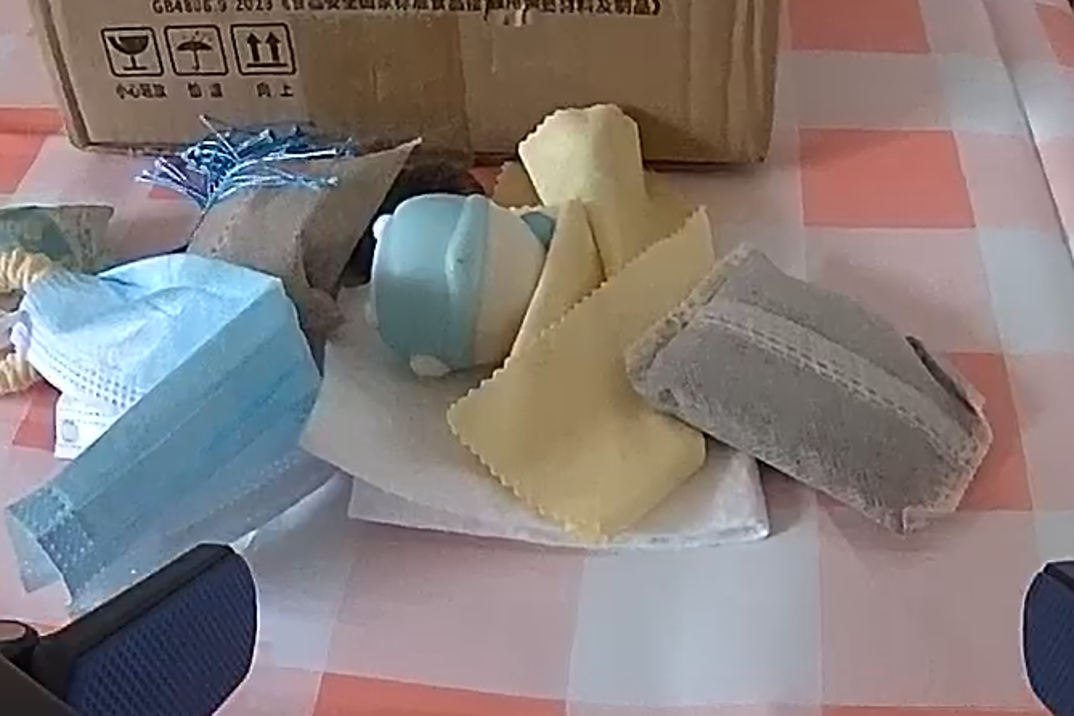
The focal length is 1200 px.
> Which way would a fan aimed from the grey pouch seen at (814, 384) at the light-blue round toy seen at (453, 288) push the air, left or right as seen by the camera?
left
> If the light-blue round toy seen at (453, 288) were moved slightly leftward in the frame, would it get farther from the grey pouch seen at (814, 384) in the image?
yes
